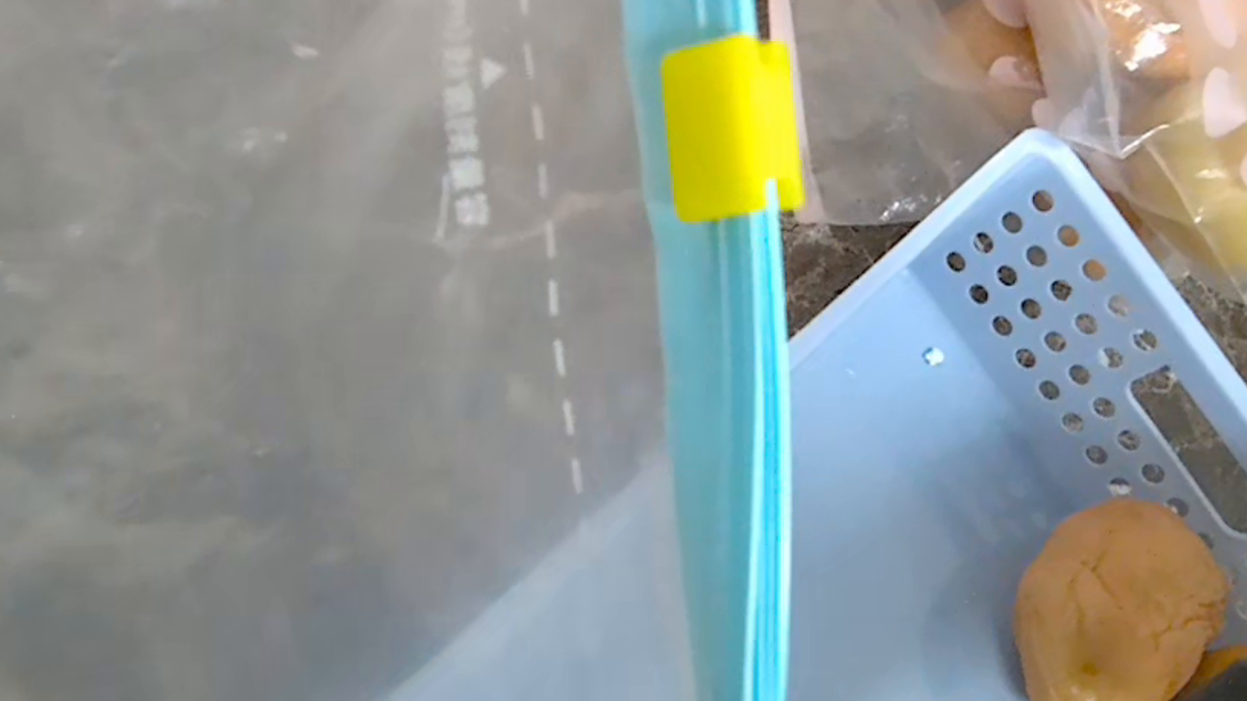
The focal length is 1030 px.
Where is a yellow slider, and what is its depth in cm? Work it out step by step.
Pixel: (722, 125)
Edge pixels: (722, 40), (741, 216)
Span in pixels = √((741 − 722)² + (216 − 40)²) = 177 px
Actual span ≈ 1.5 cm
Distance = focal length × actual span ÷ span in pixels = 1030 × 1.5 ÷ 177 = 8.7 cm
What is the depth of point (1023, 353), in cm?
40.7
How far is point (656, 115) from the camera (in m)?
0.096
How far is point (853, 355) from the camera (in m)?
0.386
